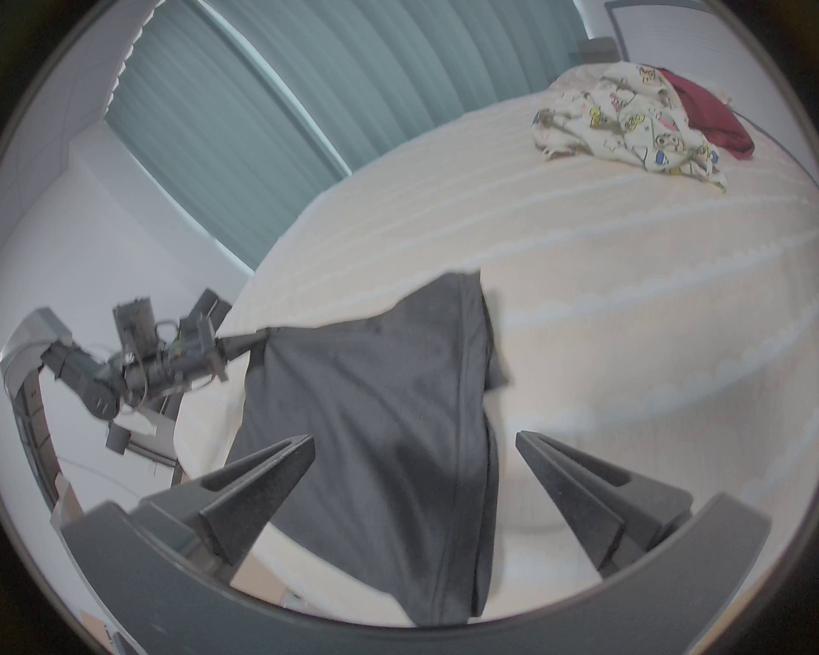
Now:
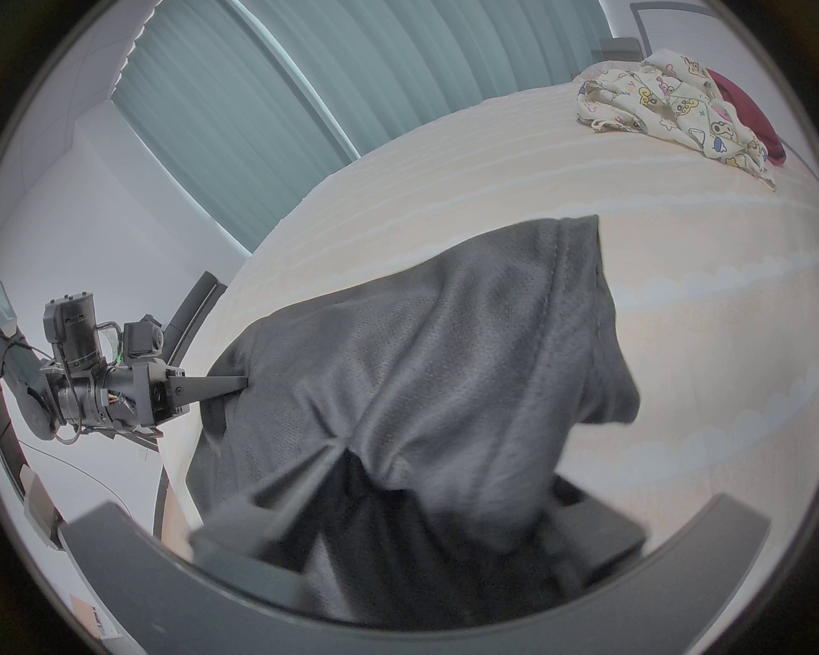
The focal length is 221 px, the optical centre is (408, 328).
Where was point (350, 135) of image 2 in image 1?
[340, 152]
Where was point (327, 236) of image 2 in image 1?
[325, 264]
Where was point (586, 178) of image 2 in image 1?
[522, 215]
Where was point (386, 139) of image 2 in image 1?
[374, 154]
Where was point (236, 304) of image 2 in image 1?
[247, 324]
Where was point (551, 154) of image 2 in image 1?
[502, 189]
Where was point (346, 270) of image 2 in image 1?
[343, 298]
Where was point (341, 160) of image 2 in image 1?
[333, 176]
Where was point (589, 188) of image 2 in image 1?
[521, 226]
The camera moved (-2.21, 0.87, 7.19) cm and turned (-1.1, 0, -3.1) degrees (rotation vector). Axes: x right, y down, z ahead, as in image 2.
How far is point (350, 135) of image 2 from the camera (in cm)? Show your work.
Same point in image 1: (340, 152)
Lens distortion: too large to triangulate
Estimated depth ~ 110.0 cm
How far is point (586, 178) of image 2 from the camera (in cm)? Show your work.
Same point in image 1: (522, 215)
Lens distortion: too large to triangulate
Estimated depth ~ 13.3 cm
